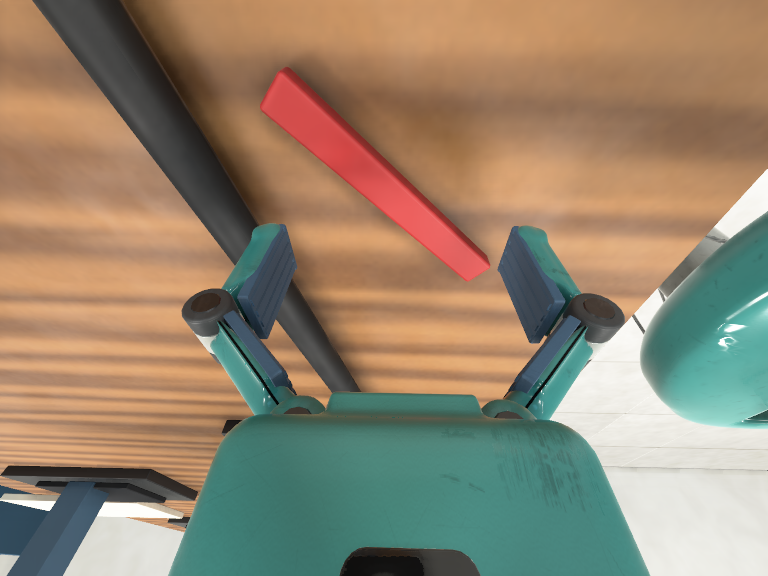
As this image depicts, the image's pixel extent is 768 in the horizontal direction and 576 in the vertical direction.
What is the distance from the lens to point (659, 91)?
0.121 meters

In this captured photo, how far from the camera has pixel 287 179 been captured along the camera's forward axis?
151 millimetres

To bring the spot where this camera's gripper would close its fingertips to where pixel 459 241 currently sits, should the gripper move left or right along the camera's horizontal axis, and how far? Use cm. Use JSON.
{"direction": "right", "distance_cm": 3.5}

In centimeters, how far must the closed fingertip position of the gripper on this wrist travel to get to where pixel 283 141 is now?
7.3

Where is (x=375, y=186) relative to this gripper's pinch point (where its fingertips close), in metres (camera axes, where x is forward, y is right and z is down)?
(0.005, -0.010, -0.029)

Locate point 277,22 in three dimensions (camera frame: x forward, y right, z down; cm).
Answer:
(10.8, -3.9, -9.8)

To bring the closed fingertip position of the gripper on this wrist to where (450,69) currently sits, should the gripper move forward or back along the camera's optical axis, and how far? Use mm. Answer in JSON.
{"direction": "back", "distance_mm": 18}

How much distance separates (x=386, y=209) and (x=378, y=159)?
0.95 inches

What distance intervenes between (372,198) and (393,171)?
0.016 m

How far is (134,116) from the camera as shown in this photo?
0.366 feet

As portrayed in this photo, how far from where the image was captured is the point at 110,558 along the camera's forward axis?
2962 millimetres

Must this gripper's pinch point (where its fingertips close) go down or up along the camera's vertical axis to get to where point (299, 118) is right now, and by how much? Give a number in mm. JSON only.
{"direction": "up", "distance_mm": 50}

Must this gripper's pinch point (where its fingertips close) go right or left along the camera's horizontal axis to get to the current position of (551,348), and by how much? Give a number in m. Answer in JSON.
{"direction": "right", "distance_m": 0.040}

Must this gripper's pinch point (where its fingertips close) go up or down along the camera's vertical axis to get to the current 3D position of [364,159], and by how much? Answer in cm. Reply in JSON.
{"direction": "up", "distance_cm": 3.8}

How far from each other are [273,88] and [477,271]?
134 mm

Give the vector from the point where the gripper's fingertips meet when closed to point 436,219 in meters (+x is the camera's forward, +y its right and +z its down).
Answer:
(0.017, 0.021, -0.016)

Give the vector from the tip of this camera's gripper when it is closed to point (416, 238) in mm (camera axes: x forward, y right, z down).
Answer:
(25, 12, -8)

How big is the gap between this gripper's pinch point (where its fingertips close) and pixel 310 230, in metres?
0.063

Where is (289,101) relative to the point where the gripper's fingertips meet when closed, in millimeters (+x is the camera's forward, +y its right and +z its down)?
(-19, -43, -54)

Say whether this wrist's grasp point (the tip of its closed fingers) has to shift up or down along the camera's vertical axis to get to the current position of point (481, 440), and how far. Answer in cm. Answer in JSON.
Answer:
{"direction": "down", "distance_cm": 4.6}
